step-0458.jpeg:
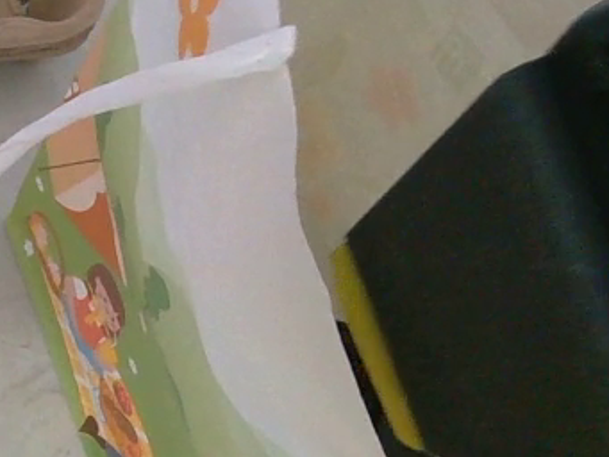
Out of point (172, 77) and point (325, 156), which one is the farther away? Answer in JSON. {"result": "point (325, 156)"}
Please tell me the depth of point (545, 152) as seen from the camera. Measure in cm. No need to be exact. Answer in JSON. {"result_cm": 9}
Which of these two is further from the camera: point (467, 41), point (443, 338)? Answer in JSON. {"result": "point (467, 41)"}
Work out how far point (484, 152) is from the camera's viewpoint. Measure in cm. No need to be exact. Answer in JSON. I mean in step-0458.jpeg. {"result_cm": 9}
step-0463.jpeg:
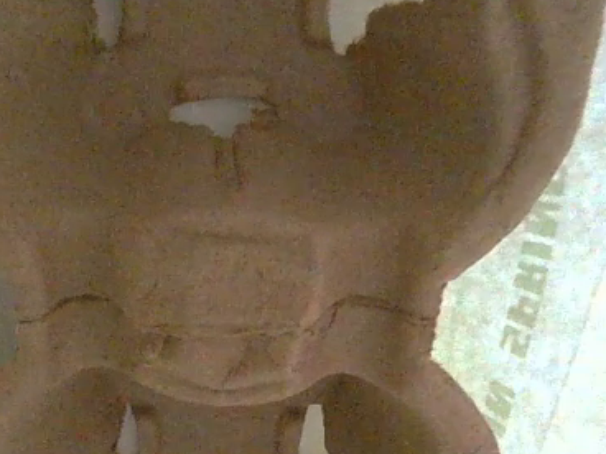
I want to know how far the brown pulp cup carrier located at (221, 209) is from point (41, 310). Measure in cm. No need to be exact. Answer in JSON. {"result_cm": 3}
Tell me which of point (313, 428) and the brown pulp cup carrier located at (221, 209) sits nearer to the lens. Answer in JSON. {"result": "brown pulp cup carrier located at (221, 209)"}
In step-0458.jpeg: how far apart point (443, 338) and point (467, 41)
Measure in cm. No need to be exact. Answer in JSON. {"result_cm": 17}
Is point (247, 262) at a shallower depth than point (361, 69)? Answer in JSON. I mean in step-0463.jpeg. {"result": true}
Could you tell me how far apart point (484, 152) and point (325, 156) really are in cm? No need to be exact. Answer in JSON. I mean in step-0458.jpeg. {"result_cm": 23}
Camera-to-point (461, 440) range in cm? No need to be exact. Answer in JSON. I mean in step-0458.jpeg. {"result_cm": 11}
